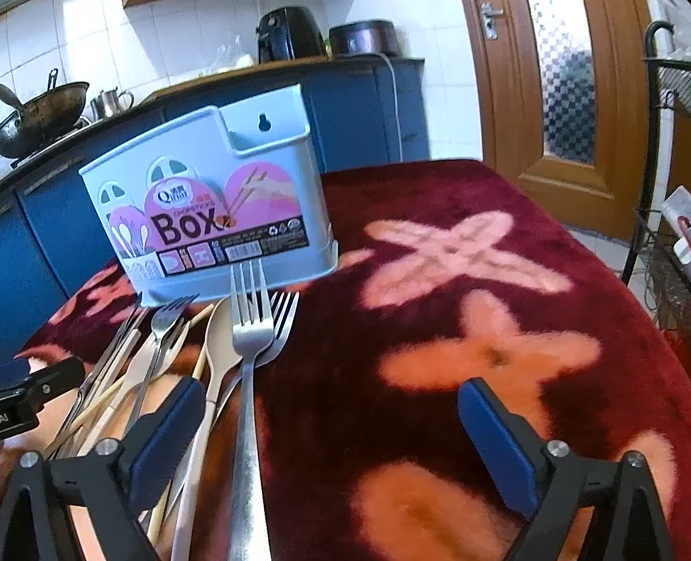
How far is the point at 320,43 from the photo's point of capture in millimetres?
1029

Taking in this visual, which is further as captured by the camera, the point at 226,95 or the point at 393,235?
the point at 226,95

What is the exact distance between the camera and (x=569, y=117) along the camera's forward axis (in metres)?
1.004

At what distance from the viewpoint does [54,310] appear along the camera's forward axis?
0.486m

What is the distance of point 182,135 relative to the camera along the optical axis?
0.175 m

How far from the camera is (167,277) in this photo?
235mm

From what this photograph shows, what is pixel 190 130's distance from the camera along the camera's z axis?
0.174 m

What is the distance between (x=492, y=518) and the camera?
79mm

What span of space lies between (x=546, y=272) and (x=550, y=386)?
0.322ft

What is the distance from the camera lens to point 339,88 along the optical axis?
0.971 meters

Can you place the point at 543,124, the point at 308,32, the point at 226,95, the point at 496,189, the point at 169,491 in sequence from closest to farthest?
the point at 169,491 < the point at 496,189 < the point at 226,95 < the point at 308,32 < the point at 543,124

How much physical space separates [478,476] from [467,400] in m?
0.030

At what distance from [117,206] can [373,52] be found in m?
1.379

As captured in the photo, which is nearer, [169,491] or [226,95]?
[169,491]

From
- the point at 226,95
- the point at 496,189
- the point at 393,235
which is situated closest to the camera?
the point at 393,235

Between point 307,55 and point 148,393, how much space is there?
1.261 m

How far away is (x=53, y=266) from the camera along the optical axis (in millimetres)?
471

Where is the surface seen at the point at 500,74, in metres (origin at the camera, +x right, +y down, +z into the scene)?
(0.692, -0.911, 1.086)

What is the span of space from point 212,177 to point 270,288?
0.092 m

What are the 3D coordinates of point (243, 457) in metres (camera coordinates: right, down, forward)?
(-0.043, 0.076, 0.117)

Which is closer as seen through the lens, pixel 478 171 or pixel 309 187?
pixel 309 187

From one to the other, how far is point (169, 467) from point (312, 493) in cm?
5.4

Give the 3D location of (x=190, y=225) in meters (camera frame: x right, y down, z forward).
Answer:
(-0.110, -0.040, 0.210)
